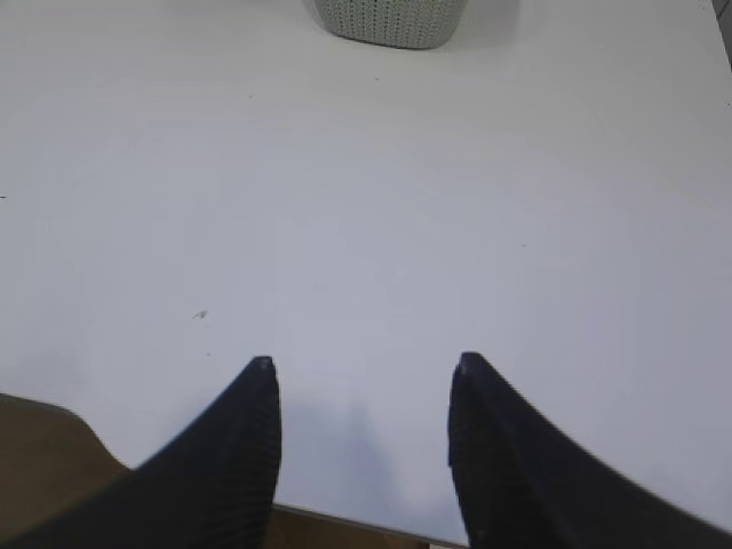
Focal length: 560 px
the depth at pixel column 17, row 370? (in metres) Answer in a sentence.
Pixel column 17, row 370 is at a depth of 0.329 metres.
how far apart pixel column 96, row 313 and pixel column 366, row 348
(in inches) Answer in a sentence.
Taking depth into account, pixel column 96, row 313 and pixel column 366, row 348 are 6.6 inches apart.
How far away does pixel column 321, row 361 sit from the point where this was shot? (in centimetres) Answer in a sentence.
From the viewpoint of this photo, pixel column 321, row 361 is 34.0 centimetres away.
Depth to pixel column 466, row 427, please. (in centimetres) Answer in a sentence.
Pixel column 466, row 427 has a depth from the camera of 10.5 centimetres.
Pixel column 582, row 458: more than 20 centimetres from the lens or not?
No.
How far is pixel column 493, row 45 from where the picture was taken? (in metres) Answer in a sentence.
The z-distance from the camera to pixel column 493, row 45 is 0.523 metres.
